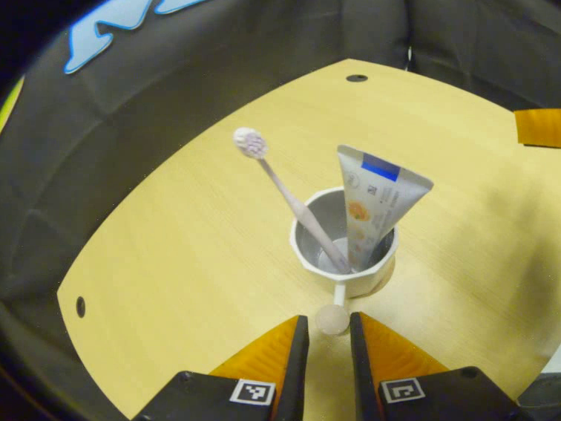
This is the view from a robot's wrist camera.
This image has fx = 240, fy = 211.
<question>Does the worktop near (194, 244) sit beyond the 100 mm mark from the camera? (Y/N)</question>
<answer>Y</answer>
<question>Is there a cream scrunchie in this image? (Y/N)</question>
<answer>N</answer>
